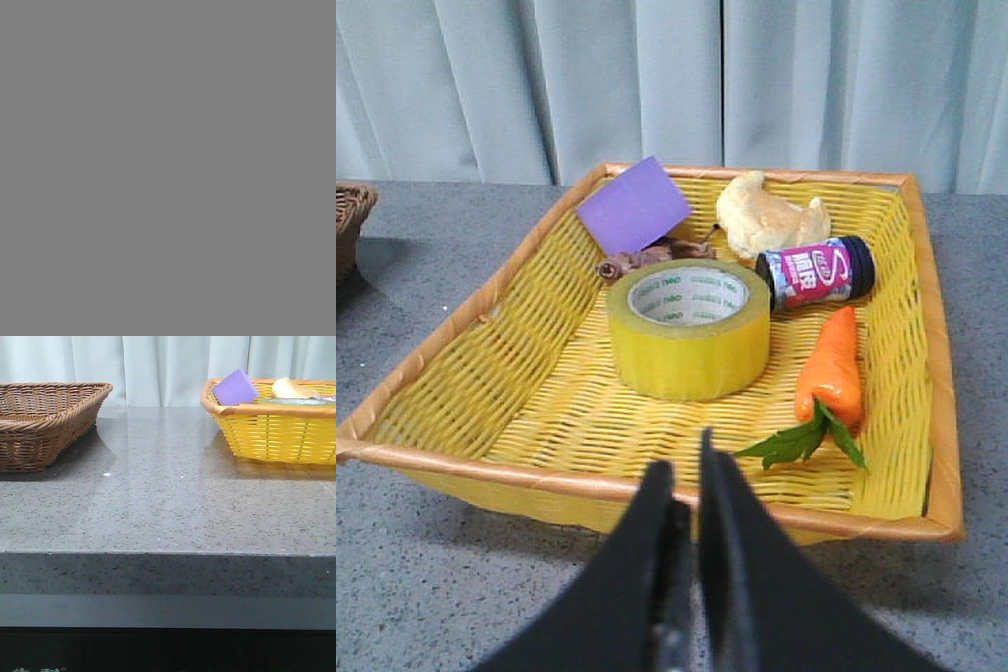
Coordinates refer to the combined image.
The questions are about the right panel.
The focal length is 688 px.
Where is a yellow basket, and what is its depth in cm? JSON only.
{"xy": [517, 364], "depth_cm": 46.2}
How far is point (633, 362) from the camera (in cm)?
44.6
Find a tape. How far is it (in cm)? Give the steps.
Position in the image: (686, 330)
Endpoints: (610, 330), (769, 330)
Span in the image = 769 - 610 = 159 px
Real span: about 10.4 cm
Depth = focal length * real span / span in the image = 688 * 10.4 / 159 = 45.0 cm
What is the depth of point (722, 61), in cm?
68.1
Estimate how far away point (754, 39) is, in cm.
65.8
